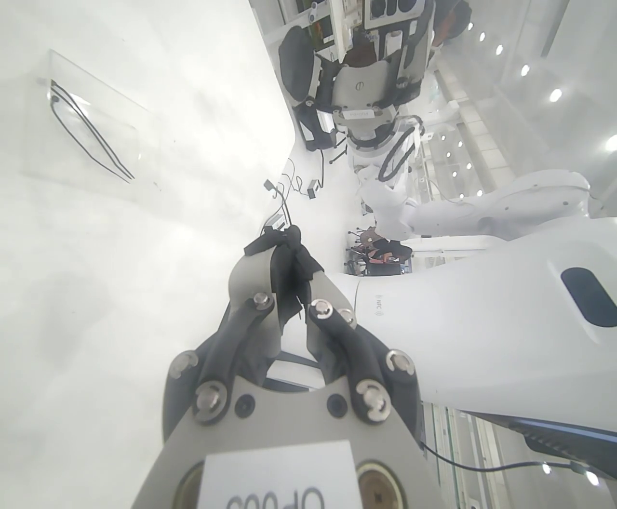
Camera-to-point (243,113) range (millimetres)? 464
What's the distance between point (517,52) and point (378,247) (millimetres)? 4356
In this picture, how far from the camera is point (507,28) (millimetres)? 4041
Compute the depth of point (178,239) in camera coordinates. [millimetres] 313
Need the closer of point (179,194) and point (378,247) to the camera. point (179,194)
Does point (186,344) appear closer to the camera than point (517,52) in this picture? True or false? true
